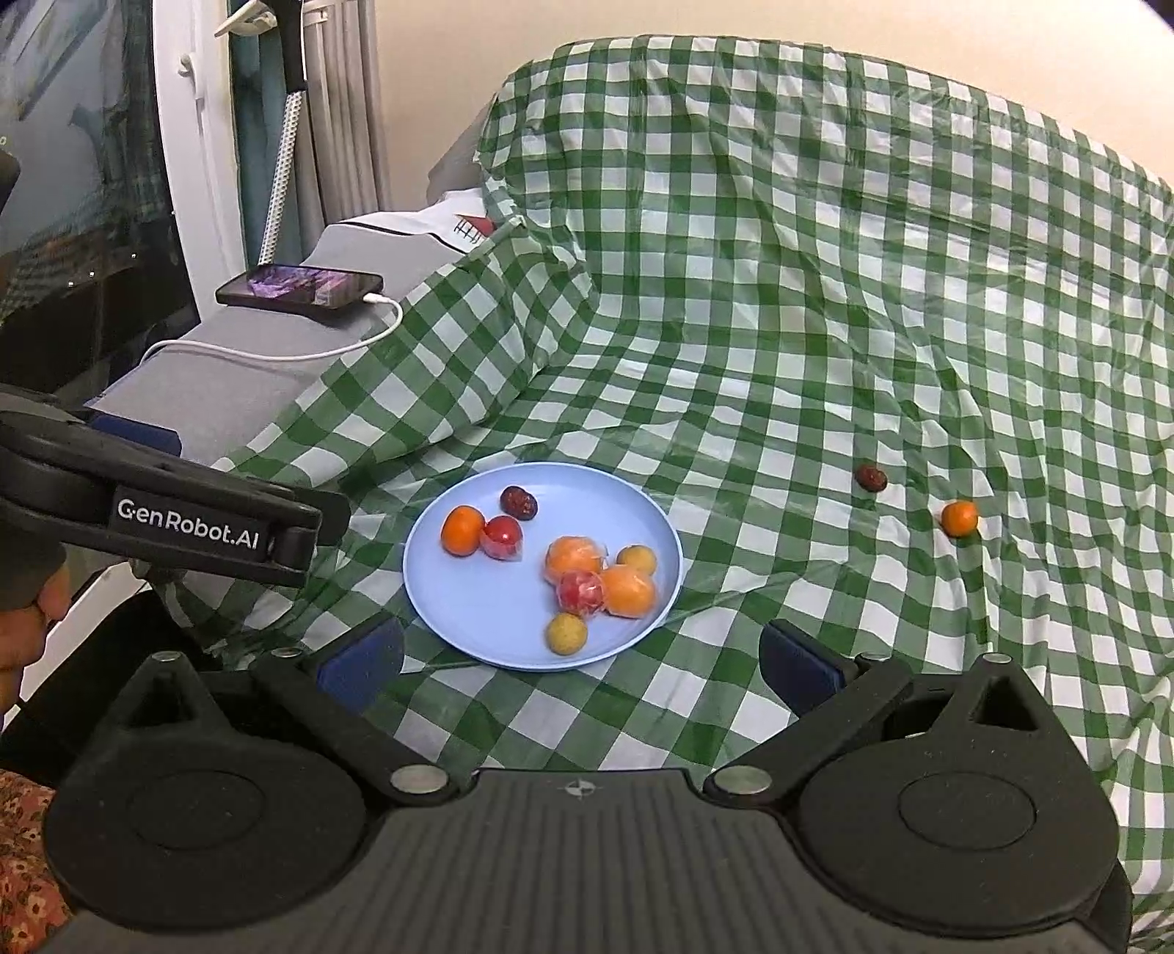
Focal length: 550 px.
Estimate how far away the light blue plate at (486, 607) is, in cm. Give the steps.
Real size ≈ 19.8 cm
Opposite edges: (403, 566), (682, 566)
Size in the image = 682 − 403 = 279 px
Depth = focal length × real size ÷ size in the image = 550 × 19.8 ÷ 279 = 39.0 cm
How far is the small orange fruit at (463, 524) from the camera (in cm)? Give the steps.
Real size ≈ 3.8 cm
Opposite edges: (455, 555), (468, 506)
Size in the image = √((468 − 455)² + (555 − 506)²) = 51 px
Depth = focal length × real size ÷ size in the image = 550 × 3.8 ÷ 51 = 41.0 cm
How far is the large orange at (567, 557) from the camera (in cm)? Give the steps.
Real size ≈ 4.0 cm
Opposite edges: (545, 564), (601, 548)
Size in the image = √((601 − 545)² + (564 − 548)²) = 58 px
Depth = focal length × real size ÷ size in the image = 550 × 4.0 ÷ 58 = 37.9 cm
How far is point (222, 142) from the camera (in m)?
0.72
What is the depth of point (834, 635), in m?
0.35
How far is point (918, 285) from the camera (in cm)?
56.4
